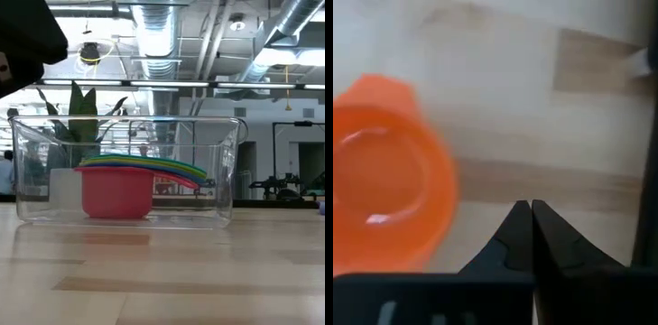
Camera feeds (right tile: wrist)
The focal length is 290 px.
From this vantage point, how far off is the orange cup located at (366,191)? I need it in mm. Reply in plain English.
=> The estimated depth of the orange cup located at (366,191) from the camera is 131 mm.
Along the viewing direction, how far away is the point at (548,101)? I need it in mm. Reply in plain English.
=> In camera coordinates, the point at (548,101) has a depth of 146 mm.
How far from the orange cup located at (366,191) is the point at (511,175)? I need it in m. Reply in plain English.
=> Measured point to point, the point at (511,175) and the orange cup located at (366,191) are 0.068 m apart.
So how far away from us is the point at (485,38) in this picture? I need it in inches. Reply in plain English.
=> The distance between the lens and the point at (485,38) is 5.4 in.
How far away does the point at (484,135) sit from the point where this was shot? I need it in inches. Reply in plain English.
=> The camera is separated from the point at (484,135) by 5.6 in.
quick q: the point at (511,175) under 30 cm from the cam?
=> yes
